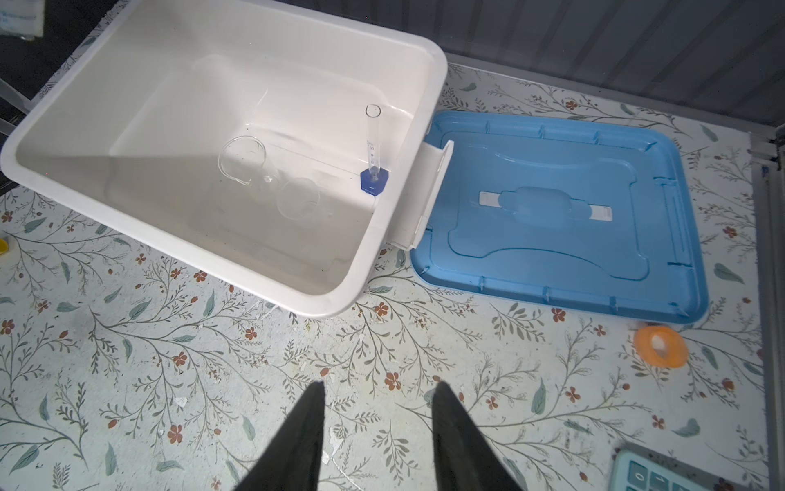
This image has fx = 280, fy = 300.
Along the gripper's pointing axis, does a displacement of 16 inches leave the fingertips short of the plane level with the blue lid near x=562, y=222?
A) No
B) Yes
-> A
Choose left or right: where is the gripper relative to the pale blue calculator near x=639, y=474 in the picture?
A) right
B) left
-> B
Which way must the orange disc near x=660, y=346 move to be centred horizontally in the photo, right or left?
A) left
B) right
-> A
